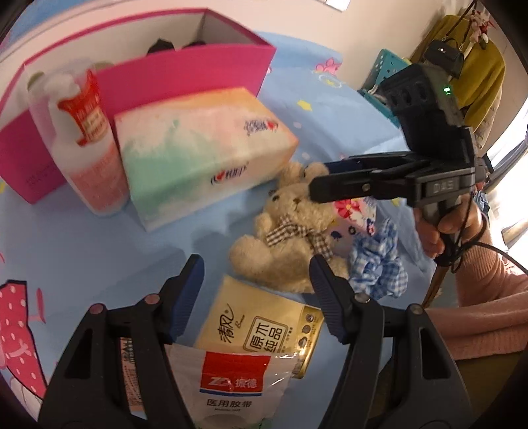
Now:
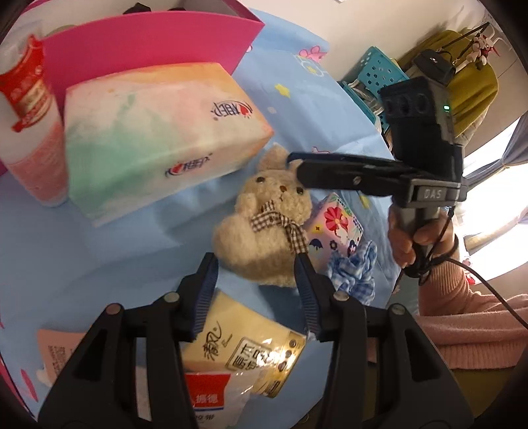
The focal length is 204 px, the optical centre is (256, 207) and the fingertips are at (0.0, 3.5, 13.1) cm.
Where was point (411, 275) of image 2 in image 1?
[443, 264]
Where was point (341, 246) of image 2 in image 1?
[359, 228]
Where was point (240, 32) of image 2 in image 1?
[257, 58]
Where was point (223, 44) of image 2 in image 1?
[244, 70]
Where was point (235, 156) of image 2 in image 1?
[268, 164]
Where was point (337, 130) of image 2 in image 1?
[360, 136]
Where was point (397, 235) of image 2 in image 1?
[424, 227]
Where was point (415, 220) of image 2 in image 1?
[438, 211]
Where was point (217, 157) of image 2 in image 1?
[253, 166]
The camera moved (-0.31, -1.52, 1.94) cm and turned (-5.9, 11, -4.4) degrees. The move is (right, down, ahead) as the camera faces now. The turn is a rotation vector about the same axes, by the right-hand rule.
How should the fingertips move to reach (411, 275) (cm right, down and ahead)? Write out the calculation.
In image 1: (443, 264)
Lens distortion: too large to triangulate
Depth: about 16.8 cm
Right of the camera: about 17.3 cm
Down from the camera: about 7.5 cm
From the fingertips = (right, down, depth) - fingertips = (17.3, 7.5, 16.8) - (0.0, 3.5, 13.1) = (17.3, 4.0, 3.7) cm
Would the fingertips close on that exact spot? no
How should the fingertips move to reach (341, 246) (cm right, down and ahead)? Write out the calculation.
In image 1: (359, 228)
Lens distortion: too large to triangulate
Depth: about 15.4 cm
Right of the camera: about 7.0 cm
Down from the camera: about 3.2 cm
From the fingertips = (right, down, depth) - fingertips = (7.0, 3.2, 15.4) - (0.0, 3.5, 13.1) = (7.0, -0.3, 2.3) cm
Would the fingertips close on that exact spot? no
